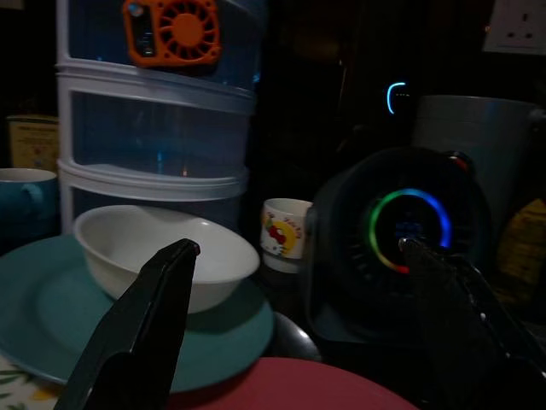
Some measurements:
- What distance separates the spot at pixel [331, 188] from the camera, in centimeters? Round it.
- About 35cm.
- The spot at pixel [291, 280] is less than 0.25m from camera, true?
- No.
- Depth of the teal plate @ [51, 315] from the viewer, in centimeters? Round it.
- Depth: 23cm.
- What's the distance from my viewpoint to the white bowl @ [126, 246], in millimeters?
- Maybe 329mm.
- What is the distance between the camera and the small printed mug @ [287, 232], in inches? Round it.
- Roughly 17in.
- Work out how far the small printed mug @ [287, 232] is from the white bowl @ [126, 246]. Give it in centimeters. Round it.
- They're about 19cm apart.
